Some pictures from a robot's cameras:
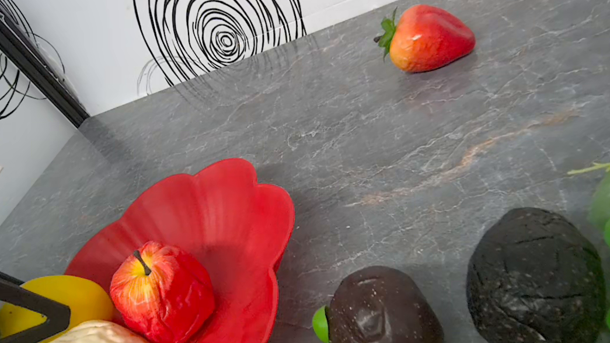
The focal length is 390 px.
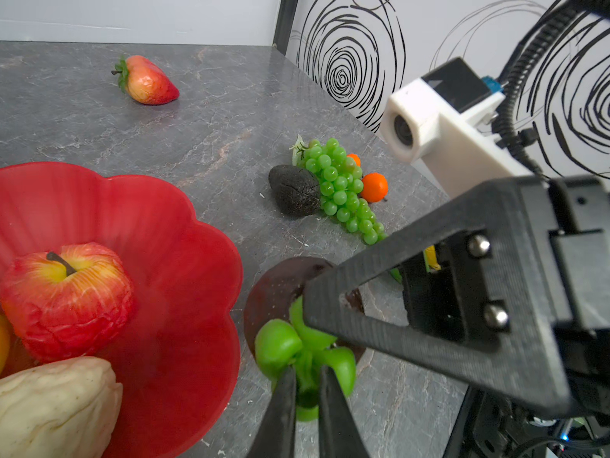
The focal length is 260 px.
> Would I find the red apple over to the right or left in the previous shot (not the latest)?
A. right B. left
B
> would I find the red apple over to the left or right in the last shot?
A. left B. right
A
